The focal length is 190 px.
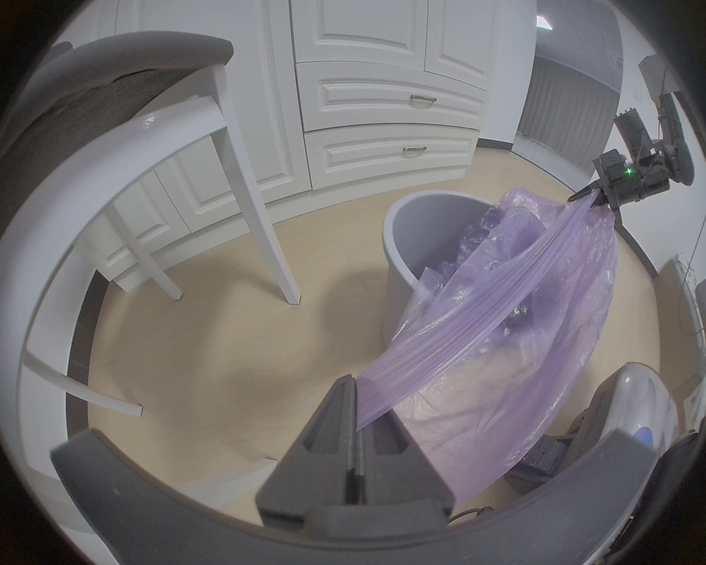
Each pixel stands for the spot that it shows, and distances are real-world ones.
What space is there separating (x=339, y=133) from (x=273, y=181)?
0.776 feet

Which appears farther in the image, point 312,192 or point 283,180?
point 312,192

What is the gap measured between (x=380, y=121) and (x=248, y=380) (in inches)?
29.75

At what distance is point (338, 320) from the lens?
1.285ft

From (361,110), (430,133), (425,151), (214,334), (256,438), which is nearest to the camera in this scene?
(256,438)

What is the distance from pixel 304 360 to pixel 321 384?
0.186 feet

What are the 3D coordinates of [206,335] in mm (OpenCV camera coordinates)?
(-343, 121, 368)

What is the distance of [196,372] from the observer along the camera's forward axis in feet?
1.034

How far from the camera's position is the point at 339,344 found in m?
0.360

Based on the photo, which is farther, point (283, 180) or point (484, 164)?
point (484, 164)

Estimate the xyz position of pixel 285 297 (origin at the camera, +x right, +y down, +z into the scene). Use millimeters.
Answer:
(-144, 29, 395)

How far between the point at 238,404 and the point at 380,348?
0.294m

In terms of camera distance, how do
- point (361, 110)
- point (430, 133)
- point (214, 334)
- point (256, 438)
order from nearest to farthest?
1. point (256, 438)
2. point (214, 334)
3. point (361, 110)
4. point (430, 133)

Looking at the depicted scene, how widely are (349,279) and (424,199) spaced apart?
26.1 centimetres

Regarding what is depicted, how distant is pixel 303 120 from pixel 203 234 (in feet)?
1.465

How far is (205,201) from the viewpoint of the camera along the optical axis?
425 millimetres

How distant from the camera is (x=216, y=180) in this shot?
404 millimetres

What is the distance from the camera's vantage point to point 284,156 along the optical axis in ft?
1.476

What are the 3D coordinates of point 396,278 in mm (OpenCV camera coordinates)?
(40, -5, 173)

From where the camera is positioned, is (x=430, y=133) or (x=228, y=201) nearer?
(x=228, y=201)

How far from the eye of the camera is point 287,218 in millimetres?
610

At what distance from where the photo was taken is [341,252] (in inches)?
20.13

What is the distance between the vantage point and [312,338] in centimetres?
36.7
